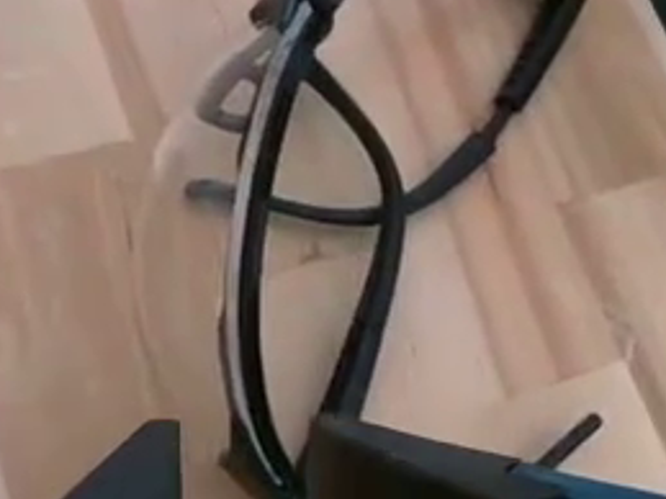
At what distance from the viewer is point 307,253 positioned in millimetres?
178

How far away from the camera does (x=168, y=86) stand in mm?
181

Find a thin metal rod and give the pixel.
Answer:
(561, 448)

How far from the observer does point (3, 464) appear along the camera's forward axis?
0.460 ft

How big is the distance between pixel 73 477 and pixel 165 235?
0.171ft

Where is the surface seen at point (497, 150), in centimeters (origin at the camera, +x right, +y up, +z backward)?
(3.7, 2.3, -20.7)

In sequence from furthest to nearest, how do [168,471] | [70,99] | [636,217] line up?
[636,217] → [70,99] → [168,471]

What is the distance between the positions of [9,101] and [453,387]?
0.11 m

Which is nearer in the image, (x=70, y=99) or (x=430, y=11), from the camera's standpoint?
(x=70, y=99)

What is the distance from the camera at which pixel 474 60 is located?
0.21 metres

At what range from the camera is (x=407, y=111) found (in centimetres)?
20.2

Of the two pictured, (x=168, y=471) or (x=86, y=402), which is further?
(x=86, y=402)

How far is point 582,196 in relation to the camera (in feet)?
0.69

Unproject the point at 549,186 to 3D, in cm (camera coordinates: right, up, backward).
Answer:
(4.9, 1.4, -20.9)

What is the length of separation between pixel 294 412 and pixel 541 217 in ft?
0.26

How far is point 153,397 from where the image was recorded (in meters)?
0.15

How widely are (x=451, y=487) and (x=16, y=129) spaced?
0.13 meters

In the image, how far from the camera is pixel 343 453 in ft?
0.30
